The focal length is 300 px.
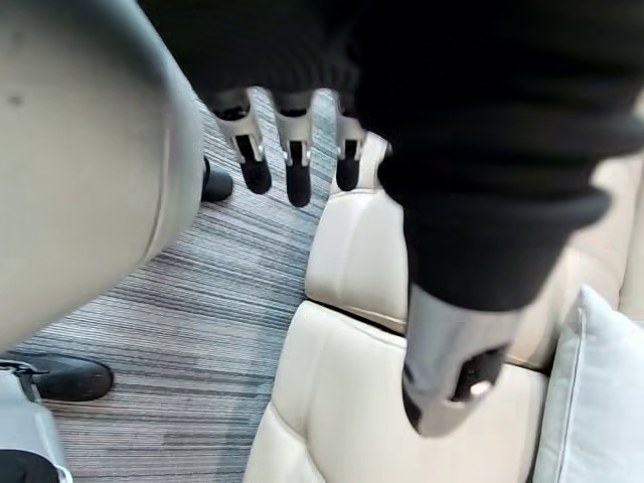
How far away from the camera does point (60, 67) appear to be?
0.073 m

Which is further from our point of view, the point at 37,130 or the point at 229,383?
the point at 229,383

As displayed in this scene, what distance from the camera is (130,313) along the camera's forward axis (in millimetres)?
527

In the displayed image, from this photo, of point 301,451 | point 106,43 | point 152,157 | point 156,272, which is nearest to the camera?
point 106,43

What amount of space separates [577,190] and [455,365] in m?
0.046

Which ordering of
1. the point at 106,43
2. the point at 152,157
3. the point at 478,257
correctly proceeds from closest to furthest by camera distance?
the point at 478,257, the point at 106,43, the point at 152,157

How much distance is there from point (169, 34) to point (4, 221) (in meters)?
0.060

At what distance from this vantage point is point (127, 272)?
0.118 meters

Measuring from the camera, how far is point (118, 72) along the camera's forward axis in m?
0.084

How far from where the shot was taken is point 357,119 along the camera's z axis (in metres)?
0.068

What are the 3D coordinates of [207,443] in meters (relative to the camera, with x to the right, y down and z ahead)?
(-0.242, 0.380, 0.593)

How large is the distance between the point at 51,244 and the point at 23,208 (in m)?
0.013

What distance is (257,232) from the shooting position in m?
0.638

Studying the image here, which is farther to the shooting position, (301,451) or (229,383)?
(229,383)

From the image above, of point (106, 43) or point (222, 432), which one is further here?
point (222, 432)

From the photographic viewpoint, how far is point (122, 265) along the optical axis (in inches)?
4.35

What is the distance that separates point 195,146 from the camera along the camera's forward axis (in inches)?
5.13

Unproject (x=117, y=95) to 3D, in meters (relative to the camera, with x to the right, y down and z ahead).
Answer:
(-0.060, -0.043, 0.086)

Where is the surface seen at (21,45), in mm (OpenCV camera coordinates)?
(-70, -46, 67)

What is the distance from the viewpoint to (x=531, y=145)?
5.3 cm

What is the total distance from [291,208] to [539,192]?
0.637 metres
